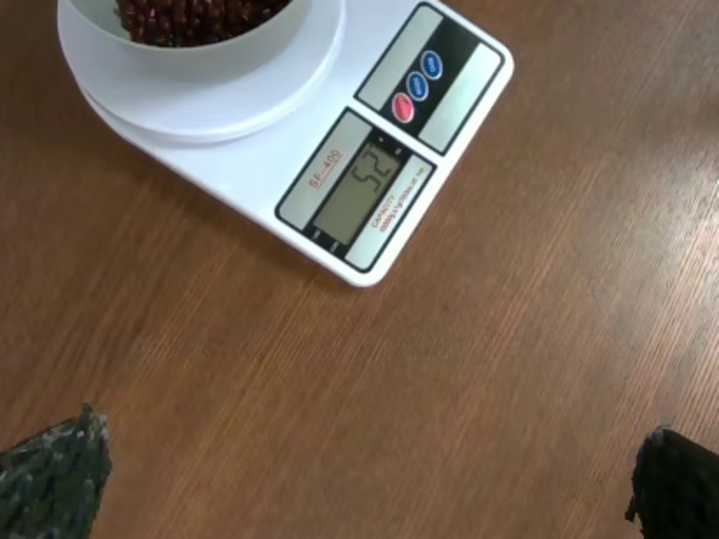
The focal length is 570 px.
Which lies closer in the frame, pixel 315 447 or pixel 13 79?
pixel 315 447

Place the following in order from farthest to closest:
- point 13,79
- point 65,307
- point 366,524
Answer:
point 13,79, point 65,307, point 366,524

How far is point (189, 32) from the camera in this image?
0.268 metres

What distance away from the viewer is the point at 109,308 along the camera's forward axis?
0.295m

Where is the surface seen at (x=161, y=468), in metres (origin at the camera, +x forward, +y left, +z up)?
(0.280, 0.096, -0.096)

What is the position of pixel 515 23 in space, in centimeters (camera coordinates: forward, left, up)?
(32.0, -9.0, 14.2)

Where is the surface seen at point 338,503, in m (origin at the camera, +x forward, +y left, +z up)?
(0.276, 0.010, -0.112)

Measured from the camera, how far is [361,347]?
28.9cm

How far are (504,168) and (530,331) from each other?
0.088 metres

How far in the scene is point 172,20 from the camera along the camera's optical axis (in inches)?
10.65

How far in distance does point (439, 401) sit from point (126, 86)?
0.709 ft

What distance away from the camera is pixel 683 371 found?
285 millimetres

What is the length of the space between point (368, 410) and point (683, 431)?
0.520ft

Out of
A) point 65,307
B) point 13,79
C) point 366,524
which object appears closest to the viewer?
point 366,524

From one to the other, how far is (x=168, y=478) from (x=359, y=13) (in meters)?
0.254

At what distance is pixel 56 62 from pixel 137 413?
0.200 m

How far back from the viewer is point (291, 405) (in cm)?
28.5

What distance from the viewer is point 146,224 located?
0.992ft

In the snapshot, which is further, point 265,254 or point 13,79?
point 13,79

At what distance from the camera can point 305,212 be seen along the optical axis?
28.1cm

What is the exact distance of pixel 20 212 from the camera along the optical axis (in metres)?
0.305

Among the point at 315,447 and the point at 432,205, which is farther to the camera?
the point at 432,205

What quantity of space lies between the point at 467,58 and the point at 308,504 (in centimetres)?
24.1
